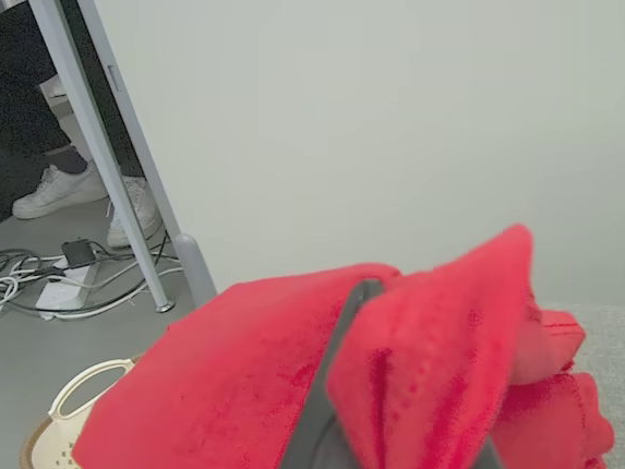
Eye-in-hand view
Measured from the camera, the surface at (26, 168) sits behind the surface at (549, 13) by 142.2 cm.
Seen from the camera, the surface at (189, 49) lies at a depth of 72.5 cm.
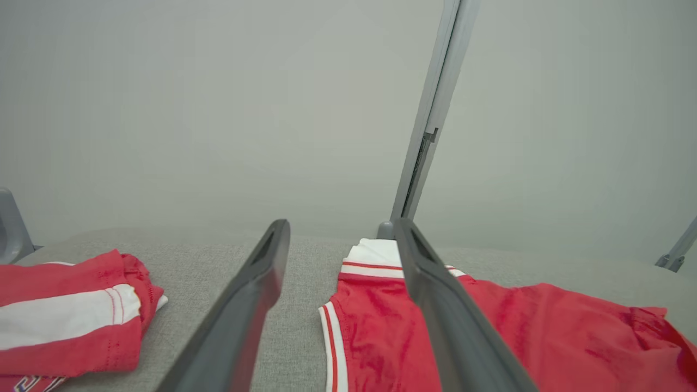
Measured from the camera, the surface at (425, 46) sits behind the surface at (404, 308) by 29.9 cm.
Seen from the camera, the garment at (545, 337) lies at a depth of 24.4 cm.
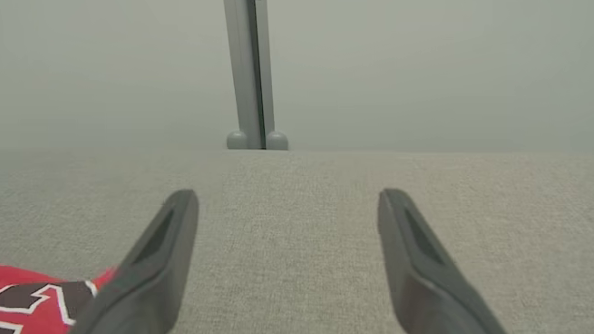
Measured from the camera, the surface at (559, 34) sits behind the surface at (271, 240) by 35.6 cm.
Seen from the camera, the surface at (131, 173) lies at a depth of 43.3 cm.
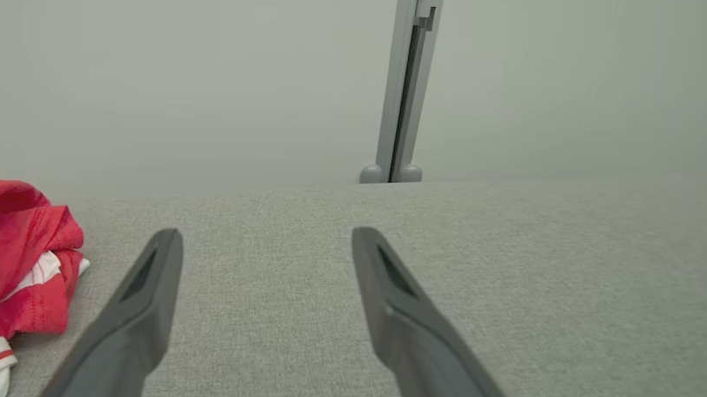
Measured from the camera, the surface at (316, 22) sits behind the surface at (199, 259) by 35.5 cm.
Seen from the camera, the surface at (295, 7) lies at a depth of 64.3 cm.
